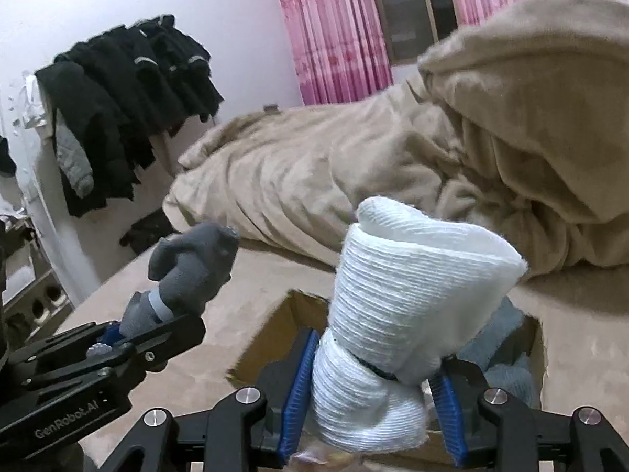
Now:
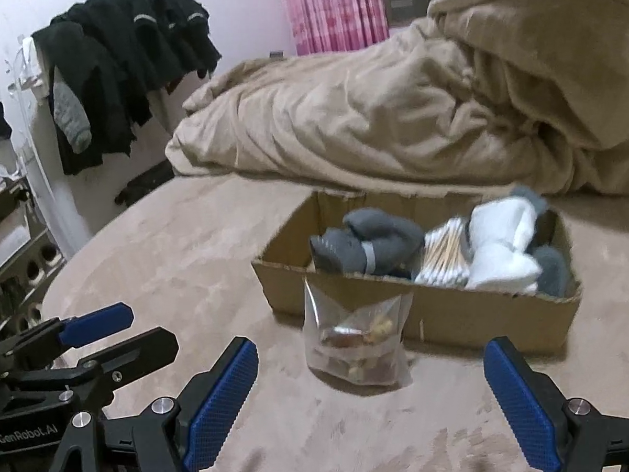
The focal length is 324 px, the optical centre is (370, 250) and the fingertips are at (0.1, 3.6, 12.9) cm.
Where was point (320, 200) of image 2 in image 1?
[297, 300]
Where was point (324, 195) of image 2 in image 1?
[301, 294]
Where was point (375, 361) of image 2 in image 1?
out of view
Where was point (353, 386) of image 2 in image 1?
out of view
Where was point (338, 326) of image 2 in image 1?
[300, 453]
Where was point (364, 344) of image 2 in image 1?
[324, 470]
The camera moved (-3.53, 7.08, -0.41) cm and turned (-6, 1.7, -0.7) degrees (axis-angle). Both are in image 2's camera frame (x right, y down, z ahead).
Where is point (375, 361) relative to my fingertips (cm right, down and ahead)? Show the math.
In image 1: out of view, so can't triangulate
Estimated depth ≈ 20.1 cm
Right of the camera ≈ 0.3 cm
Down from the camera ≈ 7.2 cm
Offset = (right, down, depth) − fingertips = (0.3, 7.2, 20.1) − (0.1, 3.6, 12.9) = (0.2, 3.6, 7.2) cm
Between the fingers? no
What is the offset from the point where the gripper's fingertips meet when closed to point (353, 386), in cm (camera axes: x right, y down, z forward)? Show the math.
In image 1: out of view, so can't triangulate
Estimated depth ≈ 22.5 cm
Right of the camera ≈ -1.3 cm
Down from the camera ≈ 10.1 cm
Offset = (right, down, depth) − fingertips = (-1.3, 10.1, 22.5) − (0.1, 3.6, 12.9) = (-1.4, 6.5, 9.6) cm
Between the fingers? no
